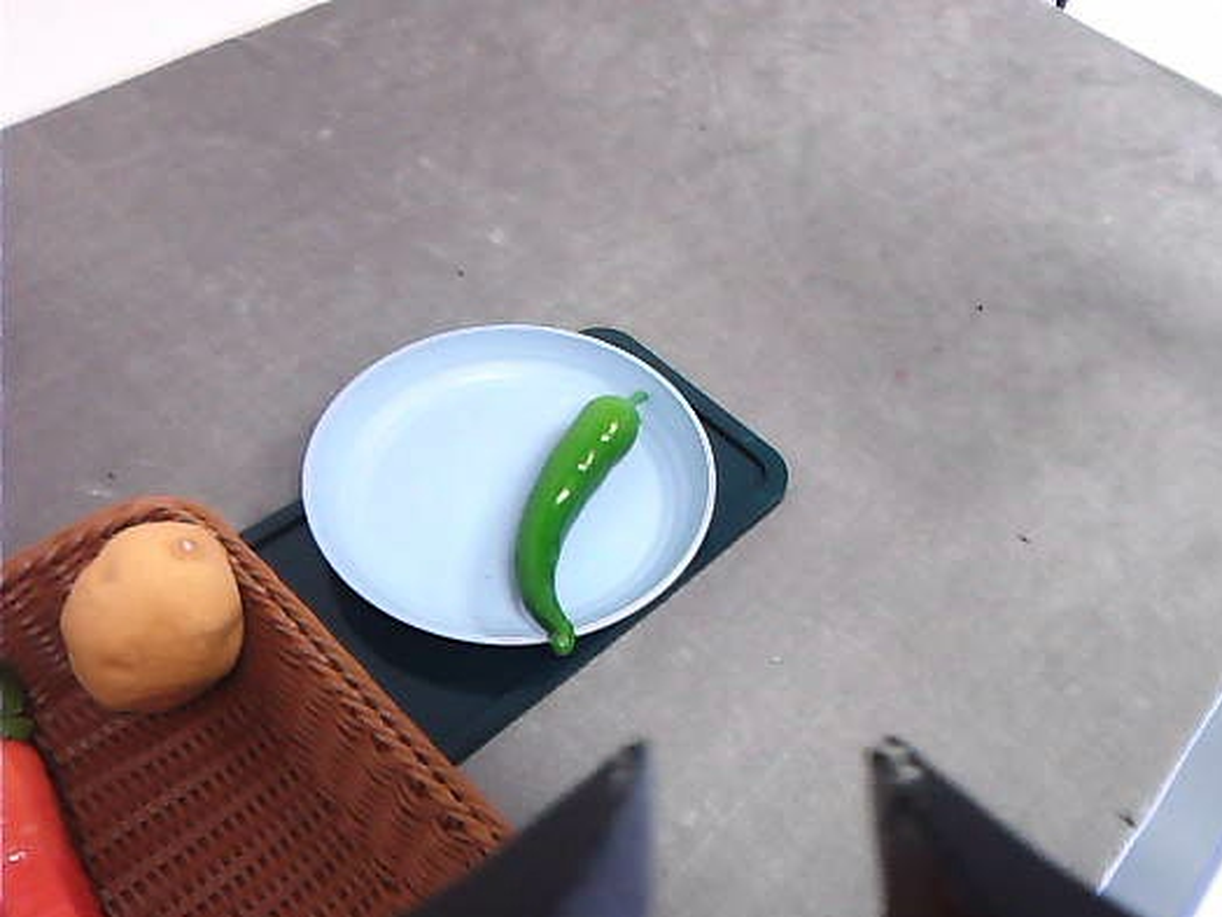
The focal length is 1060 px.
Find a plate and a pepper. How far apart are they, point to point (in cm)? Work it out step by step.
Plate: at (427, 453), depth ~ 56.1 cm
Pepper: at (593, 444), depth ~ 54.6 cm
Gap across the image ~ 9.0 cm
Depth gap = 56.1 - 54.6 = 1.5 cm
Straight-line distance = sqrt(gap across the image**2 + depth gap**2) = sqrt(9.0**2 + 1.5**2) = 9.1 cm
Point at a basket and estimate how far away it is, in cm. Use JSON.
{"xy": [271, 817], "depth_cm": 43.1}
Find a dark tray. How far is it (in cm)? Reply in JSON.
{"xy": [462, 689], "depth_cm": 48.8}
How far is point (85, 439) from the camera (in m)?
0.541
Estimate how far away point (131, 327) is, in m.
0.587
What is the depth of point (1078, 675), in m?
0.541
